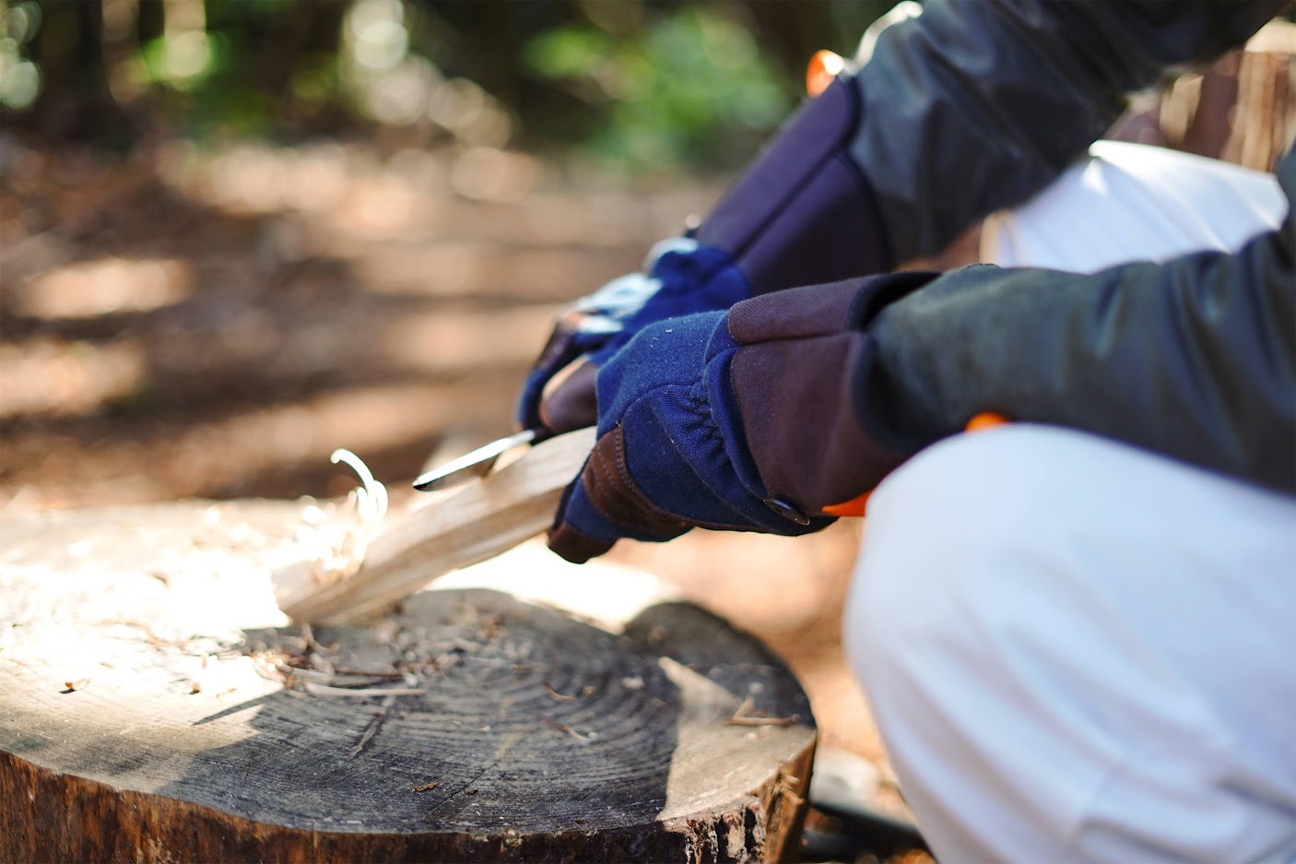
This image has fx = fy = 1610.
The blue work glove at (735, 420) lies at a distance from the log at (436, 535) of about 24.1 centimeters.
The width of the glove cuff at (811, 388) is 10.2 centimeters.
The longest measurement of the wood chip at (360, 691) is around 6.6 centimeters.
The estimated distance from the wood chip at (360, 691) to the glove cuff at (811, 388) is 32.8 centimeters.
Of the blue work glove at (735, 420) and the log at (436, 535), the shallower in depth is the blue work glove.
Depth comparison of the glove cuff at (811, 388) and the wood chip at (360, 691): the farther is the wood chip.
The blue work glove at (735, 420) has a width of 11.8 centimeters.
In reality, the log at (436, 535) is 4.5 centimeters wide.
